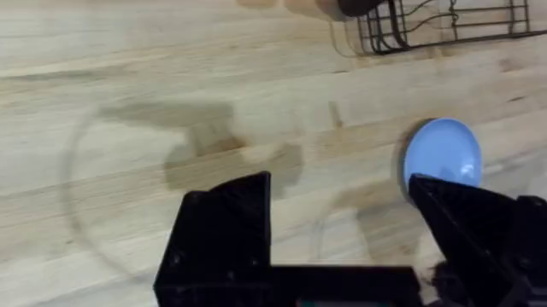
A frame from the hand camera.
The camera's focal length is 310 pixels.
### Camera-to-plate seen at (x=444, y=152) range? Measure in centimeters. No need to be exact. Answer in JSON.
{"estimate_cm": 58}

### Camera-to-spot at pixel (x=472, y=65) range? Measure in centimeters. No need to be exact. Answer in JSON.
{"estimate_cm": 60}

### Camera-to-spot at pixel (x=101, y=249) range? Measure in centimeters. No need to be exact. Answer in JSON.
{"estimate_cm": 41}

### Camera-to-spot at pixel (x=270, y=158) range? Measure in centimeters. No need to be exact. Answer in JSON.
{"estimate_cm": 48}

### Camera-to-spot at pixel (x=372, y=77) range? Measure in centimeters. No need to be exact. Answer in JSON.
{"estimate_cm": 53}

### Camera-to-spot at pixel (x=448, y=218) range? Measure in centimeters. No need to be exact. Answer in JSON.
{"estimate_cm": 15}

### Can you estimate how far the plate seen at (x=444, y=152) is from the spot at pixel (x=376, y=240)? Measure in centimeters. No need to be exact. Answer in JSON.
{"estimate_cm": 21}

